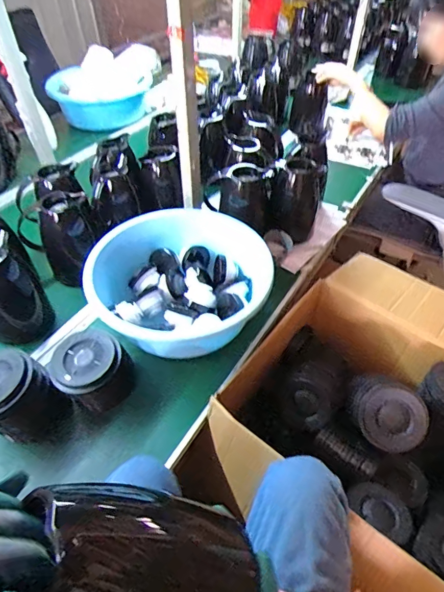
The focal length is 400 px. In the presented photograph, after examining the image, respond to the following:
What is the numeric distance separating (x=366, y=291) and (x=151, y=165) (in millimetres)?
616

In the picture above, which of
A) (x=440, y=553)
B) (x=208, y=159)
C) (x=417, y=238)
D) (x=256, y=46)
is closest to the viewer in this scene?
(x=440, y=553)

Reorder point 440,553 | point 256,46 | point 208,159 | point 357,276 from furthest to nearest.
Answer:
point 256,46
point 208,159
point 357,276
point 440,553

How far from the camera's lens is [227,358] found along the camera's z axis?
0.81 m

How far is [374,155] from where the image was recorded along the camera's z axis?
1.38 meters

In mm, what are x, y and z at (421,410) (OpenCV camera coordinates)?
(371, 212, 738)

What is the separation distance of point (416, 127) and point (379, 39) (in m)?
1.46

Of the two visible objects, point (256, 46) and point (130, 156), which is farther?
point (256, 46)

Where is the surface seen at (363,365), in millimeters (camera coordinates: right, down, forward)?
(339, 166, 950)

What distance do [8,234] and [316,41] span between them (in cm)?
209.8

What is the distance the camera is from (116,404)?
2.434 feet

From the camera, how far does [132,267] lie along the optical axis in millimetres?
950

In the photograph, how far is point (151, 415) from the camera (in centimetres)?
72.8

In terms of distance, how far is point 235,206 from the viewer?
36.83 inches

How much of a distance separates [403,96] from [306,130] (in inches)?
26.02

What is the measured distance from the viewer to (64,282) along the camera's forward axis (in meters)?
0.93

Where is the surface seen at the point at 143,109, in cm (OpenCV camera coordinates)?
(-32.8, -77.8, 165.9)

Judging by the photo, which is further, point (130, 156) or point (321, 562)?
point (130, 156)

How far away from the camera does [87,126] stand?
158.2 centimetres

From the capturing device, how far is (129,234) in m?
0.90

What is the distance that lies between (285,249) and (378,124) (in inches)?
23.54

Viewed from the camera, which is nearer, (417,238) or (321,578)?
(321,578)

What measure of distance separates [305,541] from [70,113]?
1.53 metres
